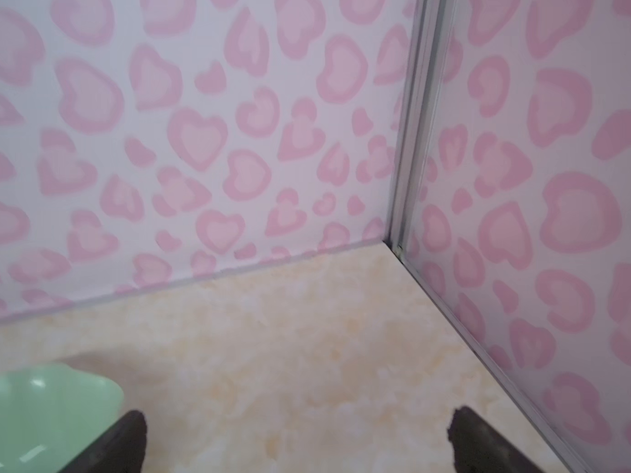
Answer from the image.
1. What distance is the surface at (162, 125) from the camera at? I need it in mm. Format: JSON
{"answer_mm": 368}
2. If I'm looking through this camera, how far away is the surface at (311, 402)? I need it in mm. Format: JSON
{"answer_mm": 308}
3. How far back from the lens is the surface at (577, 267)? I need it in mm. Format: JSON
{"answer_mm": 301}
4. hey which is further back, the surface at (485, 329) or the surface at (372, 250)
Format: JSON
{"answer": "surface at (372, 250)"}
